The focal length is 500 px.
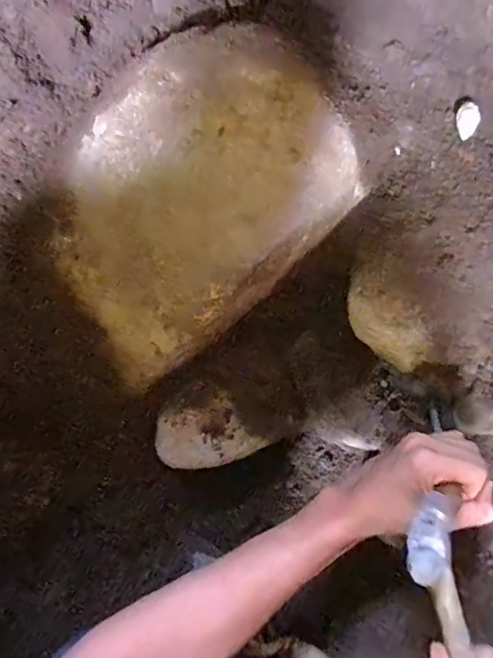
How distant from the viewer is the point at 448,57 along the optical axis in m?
0.446

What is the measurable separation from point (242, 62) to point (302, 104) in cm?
5.4

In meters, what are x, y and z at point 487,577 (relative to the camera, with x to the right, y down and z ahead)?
(0.240, 0.248, 0.499)

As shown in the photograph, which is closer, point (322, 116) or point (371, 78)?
point (322, 116)

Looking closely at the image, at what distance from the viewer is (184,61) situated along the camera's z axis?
0.378 metres

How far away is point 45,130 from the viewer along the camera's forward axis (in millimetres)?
482

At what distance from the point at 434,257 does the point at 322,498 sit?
0.231 m

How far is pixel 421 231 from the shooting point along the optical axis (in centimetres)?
44.8

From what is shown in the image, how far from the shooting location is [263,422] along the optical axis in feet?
1.832

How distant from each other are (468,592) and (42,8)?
647 millimetres

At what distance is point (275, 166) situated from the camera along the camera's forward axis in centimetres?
36.0

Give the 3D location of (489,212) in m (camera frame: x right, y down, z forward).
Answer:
(0.217, -0.104, 0.441)

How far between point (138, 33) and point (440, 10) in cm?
26.8

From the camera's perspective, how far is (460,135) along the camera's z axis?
17.81 inches

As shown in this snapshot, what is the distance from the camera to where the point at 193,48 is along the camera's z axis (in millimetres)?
378

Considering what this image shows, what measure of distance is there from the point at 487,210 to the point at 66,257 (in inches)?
16.12

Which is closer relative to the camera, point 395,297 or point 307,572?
point 307,572

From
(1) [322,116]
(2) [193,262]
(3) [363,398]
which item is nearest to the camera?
(1) [322,116]

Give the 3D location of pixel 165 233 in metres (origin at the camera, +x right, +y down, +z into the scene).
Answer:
(-0.068, -0.079, 0.415)

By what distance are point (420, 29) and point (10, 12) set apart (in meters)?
0.339

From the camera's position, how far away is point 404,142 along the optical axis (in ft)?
1.506

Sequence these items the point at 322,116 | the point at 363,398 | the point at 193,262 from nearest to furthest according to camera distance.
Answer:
the point at 322,116 < the point at 193,262 < the point at 363,398
